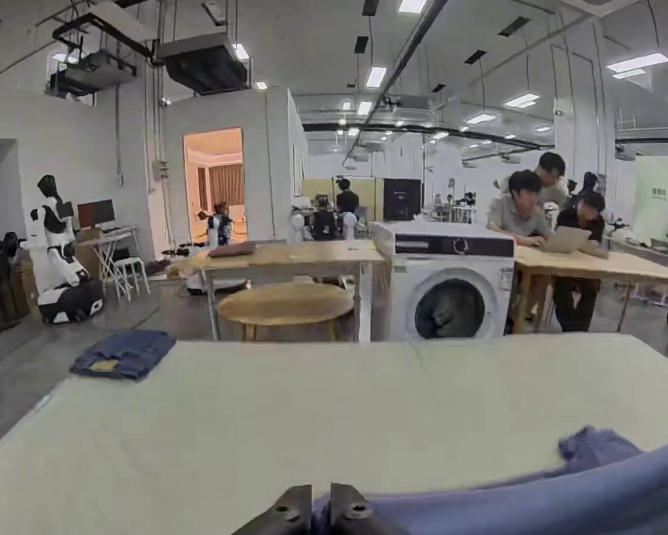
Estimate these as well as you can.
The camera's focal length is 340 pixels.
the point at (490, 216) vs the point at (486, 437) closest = the point at (486, 437)
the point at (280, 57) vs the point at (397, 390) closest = the point at (397, 390)
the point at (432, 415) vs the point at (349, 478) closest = the point at (349, 478)
